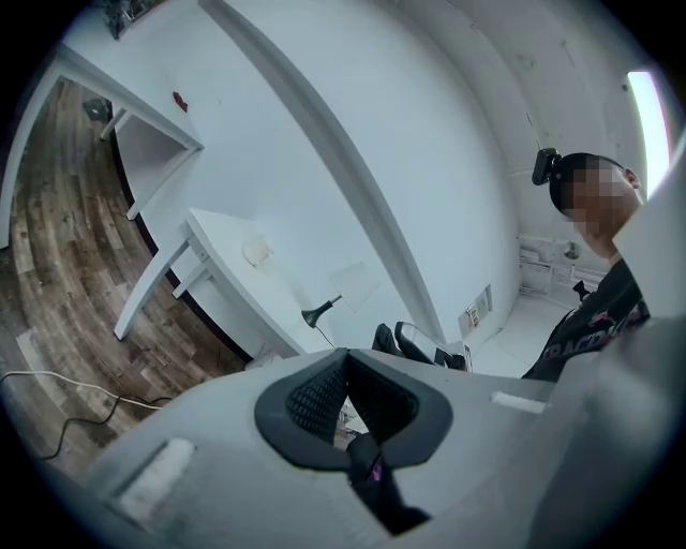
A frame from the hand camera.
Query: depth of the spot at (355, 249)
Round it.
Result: 105 cm.
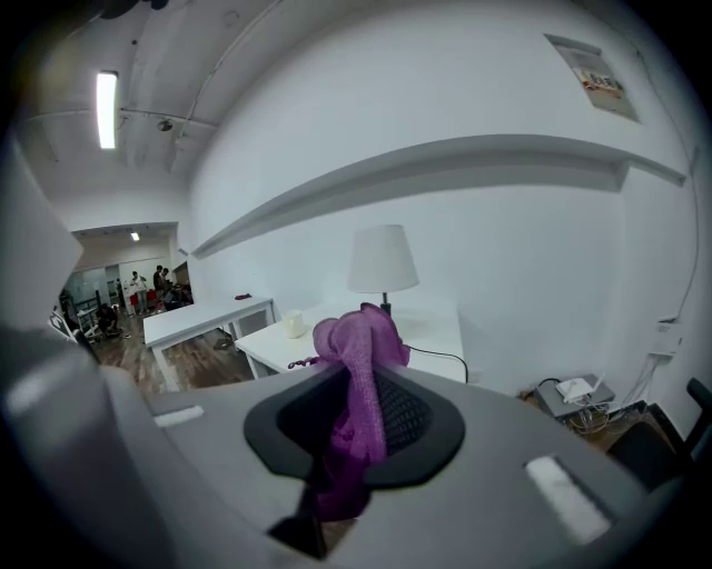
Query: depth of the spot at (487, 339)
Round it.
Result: 66 cm.
